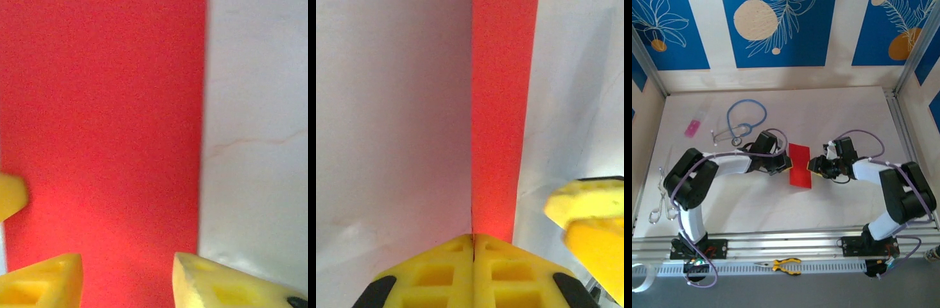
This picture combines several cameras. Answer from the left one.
The lateral shift required before the jaws line up with the red sheet at (102, 126) is 0.5 inches to the left.
Projected onto the approach axis, the distance from the fingertips to the red sheet at (102, 126) comes to 2.1 inches.
To be aimed dead at the red sheet at (102, 126), I should move in my camera view up.
